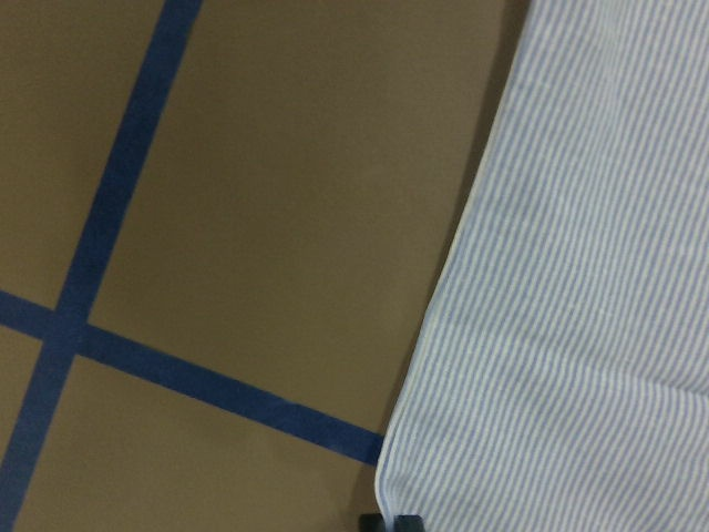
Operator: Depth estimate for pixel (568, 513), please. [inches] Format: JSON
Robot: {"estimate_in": 6.0}
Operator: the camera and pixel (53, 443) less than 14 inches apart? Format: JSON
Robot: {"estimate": true}
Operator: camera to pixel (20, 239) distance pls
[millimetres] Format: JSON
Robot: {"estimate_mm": 146}
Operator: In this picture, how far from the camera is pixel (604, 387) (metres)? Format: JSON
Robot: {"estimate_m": 0.149}
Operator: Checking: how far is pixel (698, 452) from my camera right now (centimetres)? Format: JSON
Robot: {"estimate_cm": 15.1}
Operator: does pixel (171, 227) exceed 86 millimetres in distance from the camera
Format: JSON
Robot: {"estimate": true}
